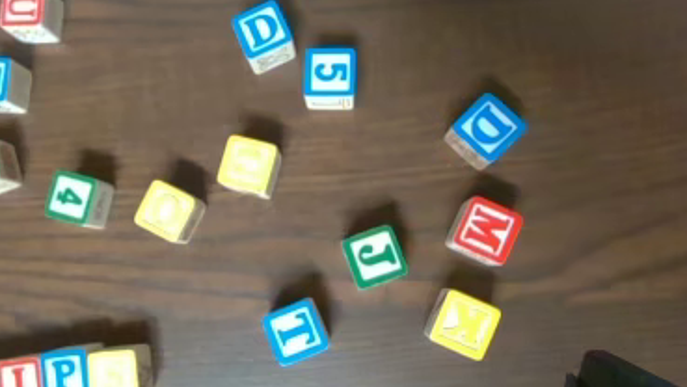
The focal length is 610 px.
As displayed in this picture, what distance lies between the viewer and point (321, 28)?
400mm

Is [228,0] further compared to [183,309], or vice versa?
[228,0]

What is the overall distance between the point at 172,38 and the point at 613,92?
28.0 cm

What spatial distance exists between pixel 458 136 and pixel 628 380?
0.920 ft

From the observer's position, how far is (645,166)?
388 millimetres

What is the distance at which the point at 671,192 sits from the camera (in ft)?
1.266

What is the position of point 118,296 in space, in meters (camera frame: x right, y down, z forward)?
(-0.147, 0.068, 0.378)

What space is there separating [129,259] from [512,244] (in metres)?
0.240

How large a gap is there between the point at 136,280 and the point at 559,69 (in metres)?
0.296

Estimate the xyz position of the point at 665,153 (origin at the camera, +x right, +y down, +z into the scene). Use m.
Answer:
(0.187, -0.023, 0.389)

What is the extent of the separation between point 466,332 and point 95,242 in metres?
0.237

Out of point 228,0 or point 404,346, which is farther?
point 228,0

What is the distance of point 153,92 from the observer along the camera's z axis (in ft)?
1.298

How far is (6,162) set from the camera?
372 mm

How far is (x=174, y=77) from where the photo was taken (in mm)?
397

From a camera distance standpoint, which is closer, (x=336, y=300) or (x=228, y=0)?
(x=336, y=300)

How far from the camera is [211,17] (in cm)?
40.2

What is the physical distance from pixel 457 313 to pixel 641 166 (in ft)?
0.475

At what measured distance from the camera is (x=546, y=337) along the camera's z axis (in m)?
0.374

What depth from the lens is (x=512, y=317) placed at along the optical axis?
376 millimetres

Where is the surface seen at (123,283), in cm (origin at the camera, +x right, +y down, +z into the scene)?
(-14.4, 5.9, 37.9)
